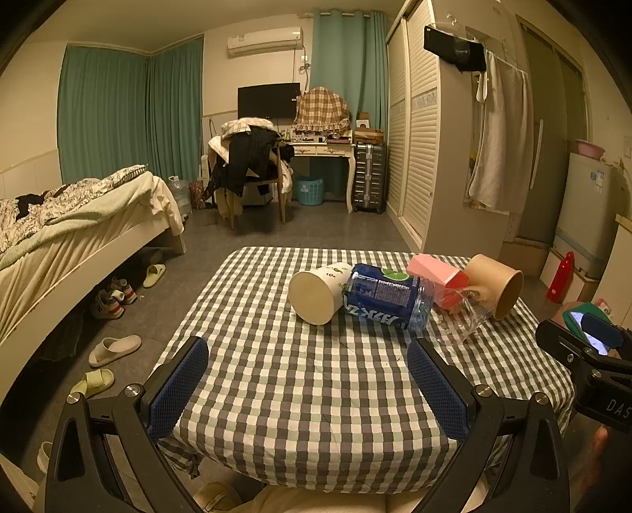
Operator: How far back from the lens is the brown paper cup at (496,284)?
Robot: Around 274mm.
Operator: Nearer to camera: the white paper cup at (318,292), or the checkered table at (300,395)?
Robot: Pretty sure it's the checkered table.
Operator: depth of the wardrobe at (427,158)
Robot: Looks like 1323mm.
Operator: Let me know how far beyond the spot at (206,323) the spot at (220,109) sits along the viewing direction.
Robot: Close to 2097mm.
